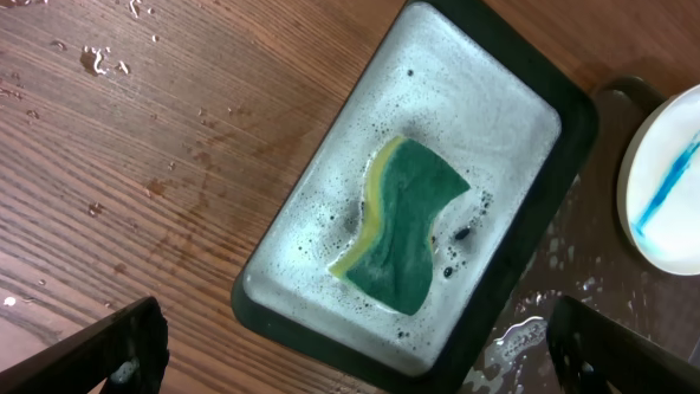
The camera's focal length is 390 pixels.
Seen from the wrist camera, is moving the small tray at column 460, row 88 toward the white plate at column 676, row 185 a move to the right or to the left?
right
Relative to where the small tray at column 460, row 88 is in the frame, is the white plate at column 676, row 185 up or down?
down
